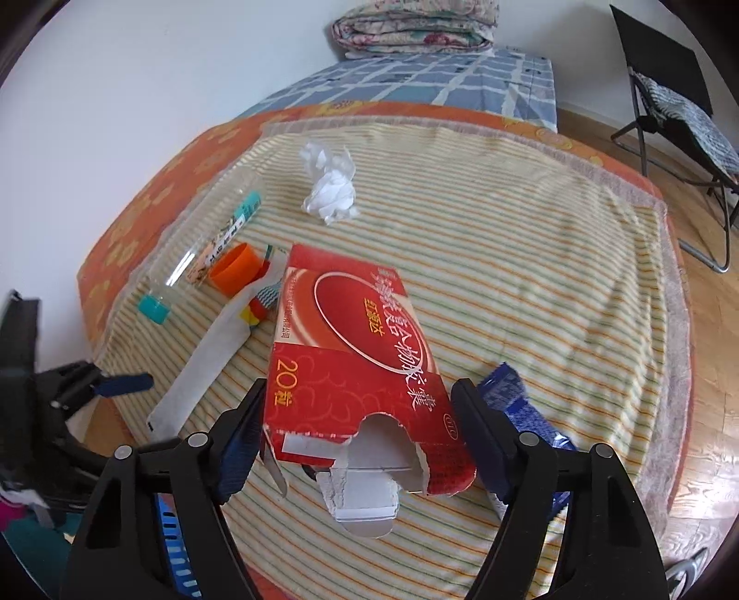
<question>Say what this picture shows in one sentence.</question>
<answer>A black gripper is holding a torn red box with Chinese writing above a striped cloth scattered with small items.</answer>
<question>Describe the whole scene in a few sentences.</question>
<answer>A striped cloth lies over an orange floral one, with a clear bottle with a teal cap, an orange cap-like object, crumpled white tissue and a blue packet on it. A gripper in the foreground holds a torn red box, and part of another black device is visible at the left. Behind are a blue patterned surface with folded bedding on it, and a black folding chair on a wooden floor.</answer>
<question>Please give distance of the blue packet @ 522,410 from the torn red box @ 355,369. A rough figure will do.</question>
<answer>98 mm.</answer>
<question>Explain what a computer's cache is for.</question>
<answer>It keeps frequently used data close at hand so it can be accessed faster.</answer>
